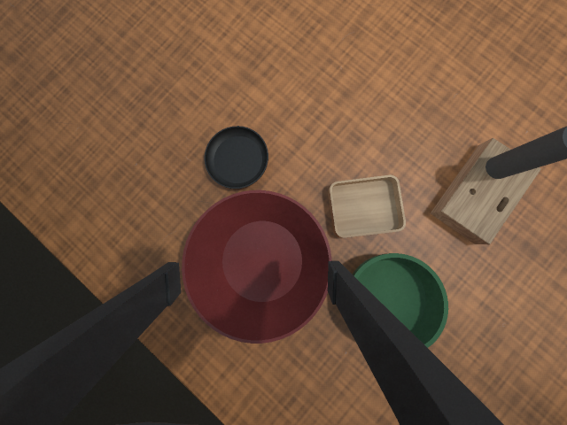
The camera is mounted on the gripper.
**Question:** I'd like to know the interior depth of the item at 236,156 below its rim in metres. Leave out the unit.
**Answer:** 0.008

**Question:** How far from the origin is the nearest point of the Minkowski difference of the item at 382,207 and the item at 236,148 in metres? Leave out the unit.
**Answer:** 0.064

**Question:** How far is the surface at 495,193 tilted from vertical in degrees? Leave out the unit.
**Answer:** 90

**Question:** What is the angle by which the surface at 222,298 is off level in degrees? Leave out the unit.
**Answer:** 61

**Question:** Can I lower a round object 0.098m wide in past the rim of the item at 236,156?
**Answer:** nope

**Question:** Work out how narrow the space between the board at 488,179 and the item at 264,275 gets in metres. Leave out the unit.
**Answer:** 0.111

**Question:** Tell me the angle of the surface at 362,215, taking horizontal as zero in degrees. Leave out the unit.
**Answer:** 0

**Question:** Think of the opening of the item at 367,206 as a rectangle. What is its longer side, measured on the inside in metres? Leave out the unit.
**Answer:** 0.060

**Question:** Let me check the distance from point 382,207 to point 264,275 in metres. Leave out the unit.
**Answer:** 0.130

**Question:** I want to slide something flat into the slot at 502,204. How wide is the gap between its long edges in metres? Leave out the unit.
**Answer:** 0.006

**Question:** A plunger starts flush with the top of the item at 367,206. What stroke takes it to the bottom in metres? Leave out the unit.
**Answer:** 0.011

